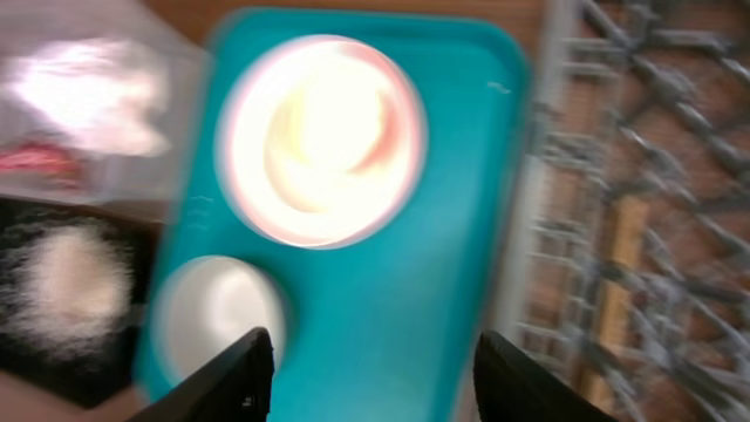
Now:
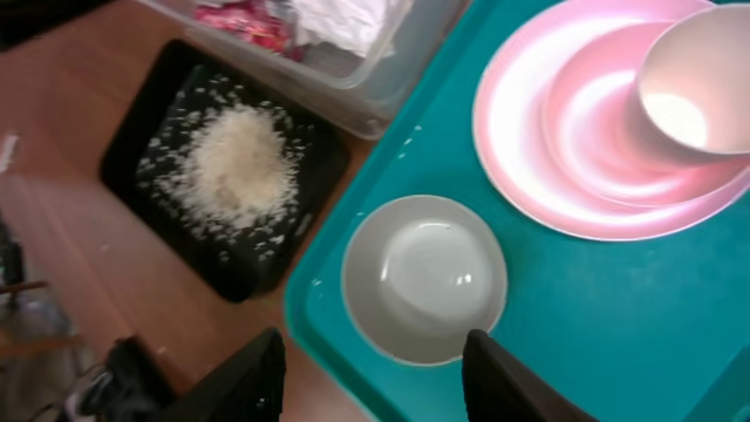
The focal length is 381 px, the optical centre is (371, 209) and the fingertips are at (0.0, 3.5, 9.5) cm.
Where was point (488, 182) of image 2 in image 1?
[252, 231]
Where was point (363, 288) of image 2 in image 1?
[192, 345]
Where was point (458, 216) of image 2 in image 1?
[234, 266]
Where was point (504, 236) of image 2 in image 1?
[288, 265]
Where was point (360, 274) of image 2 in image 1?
[187, 335]
